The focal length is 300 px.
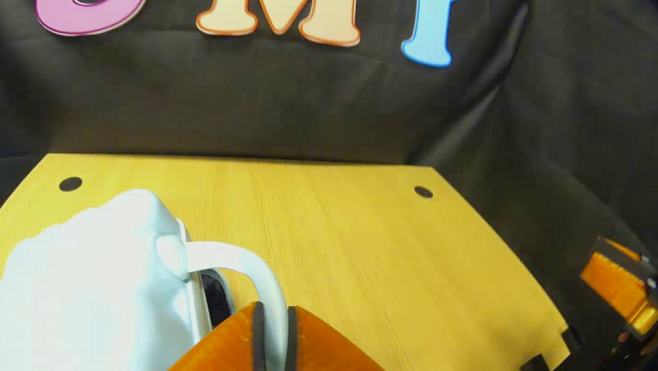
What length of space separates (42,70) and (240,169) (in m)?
0.537

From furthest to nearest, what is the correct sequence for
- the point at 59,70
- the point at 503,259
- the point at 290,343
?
the point at 503,259 > the point at 59,70 > the point at 290,343

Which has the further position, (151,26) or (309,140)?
(309,140)

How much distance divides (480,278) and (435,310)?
0.500ft

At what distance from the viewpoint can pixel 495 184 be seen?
83.2 cm

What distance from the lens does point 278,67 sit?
21.28 inches

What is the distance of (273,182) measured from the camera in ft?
2.026

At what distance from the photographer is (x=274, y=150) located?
27.10 inches

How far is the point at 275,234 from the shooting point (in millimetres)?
488

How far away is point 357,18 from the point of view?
20.45 inches

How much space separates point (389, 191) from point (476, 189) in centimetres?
36.0

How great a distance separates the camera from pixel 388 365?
0.315 m

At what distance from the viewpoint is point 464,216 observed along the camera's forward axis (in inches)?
26.86

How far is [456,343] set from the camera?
362 millimetres

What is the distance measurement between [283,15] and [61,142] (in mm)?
607

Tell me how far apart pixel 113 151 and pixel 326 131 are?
20.36 inches

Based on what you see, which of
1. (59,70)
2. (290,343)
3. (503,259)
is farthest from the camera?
(503,259)

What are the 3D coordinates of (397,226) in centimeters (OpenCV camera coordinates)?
(14.3, 9.5, 58.6)

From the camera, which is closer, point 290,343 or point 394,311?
point 290,343

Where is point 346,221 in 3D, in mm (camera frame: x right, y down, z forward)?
(35, 78, 564)

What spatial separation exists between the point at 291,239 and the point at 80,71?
0.572 m

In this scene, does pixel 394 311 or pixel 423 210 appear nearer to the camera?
pixel 394 311

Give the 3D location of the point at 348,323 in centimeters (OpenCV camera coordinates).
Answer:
(3.4, 21.6, 36.6)
